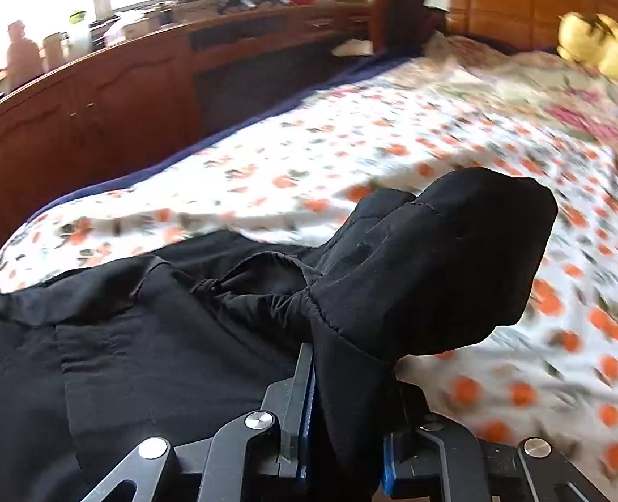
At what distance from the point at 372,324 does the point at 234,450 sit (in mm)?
46

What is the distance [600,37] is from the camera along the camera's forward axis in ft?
2.986

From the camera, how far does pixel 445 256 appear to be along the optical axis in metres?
0.091

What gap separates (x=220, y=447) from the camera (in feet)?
0.223

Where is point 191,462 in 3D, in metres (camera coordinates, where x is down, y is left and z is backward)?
(0.047, 0.028, -0.067)

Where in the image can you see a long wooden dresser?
(92, 106)

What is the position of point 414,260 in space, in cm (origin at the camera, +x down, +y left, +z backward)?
(0.3, -2.8, -9.2)

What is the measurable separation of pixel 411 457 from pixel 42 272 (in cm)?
42.5

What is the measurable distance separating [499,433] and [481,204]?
0.142m

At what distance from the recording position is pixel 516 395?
0.174 m

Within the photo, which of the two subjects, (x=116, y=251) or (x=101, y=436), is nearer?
(x=101, y=436)

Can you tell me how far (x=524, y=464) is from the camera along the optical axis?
0.056m

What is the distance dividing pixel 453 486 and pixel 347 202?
33.5 centimetres

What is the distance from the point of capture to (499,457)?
62 millimetres

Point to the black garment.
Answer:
(120, 345)

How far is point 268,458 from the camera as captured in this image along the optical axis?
0.070m

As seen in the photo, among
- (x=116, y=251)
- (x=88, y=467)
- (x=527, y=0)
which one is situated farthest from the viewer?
(x=527, y=0)

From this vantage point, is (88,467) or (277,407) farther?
(88,467)

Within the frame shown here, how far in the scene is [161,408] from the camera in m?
0.155

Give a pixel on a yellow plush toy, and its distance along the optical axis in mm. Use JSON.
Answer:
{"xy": [605, 47], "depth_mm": 913}
